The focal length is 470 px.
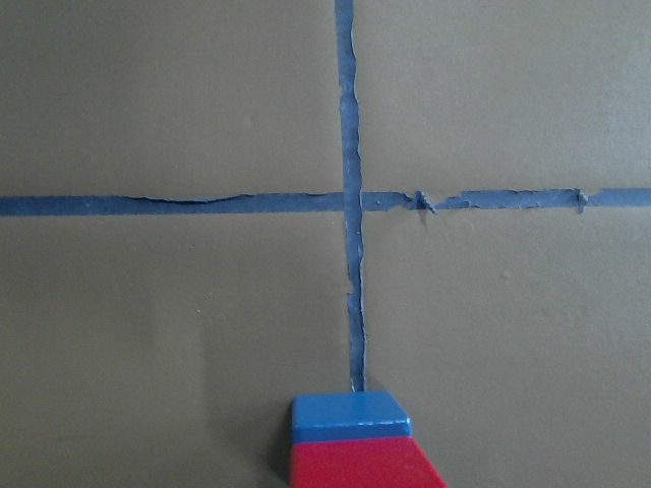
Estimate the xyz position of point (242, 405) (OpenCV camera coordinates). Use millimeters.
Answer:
(-42, 80, 240)

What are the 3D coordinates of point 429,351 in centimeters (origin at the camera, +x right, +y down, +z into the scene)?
(5.5, 5.5, 24.9)

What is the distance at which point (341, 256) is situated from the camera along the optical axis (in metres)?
0.248

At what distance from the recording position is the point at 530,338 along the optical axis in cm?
25.4

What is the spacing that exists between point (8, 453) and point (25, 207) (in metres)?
0.121

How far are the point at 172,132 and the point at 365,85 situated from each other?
0.105 meters

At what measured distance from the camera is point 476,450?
0.248 m

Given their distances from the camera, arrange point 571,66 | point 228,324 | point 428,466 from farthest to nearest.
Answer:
point 571,66
point 228,324
point 428,466

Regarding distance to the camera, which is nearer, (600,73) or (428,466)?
(428,466)

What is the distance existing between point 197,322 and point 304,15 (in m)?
0.172

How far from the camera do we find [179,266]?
24.2cm

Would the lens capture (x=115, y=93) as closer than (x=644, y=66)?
Yes

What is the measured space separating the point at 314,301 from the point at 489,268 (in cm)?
9.5

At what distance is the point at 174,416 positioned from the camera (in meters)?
0.237

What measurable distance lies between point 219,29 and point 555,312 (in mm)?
235

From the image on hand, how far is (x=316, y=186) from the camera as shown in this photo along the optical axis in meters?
0.249

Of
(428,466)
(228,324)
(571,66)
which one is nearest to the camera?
(428,466)

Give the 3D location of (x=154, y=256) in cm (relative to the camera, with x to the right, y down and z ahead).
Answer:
(-8.7, 0.5, 24.1)

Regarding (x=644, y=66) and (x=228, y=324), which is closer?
(x=228, y=324)

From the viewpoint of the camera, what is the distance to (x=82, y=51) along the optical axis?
0.244 metres

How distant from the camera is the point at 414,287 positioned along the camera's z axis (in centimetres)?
25.0

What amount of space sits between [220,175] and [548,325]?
19.2 centimetres

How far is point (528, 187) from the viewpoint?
258 millimetres
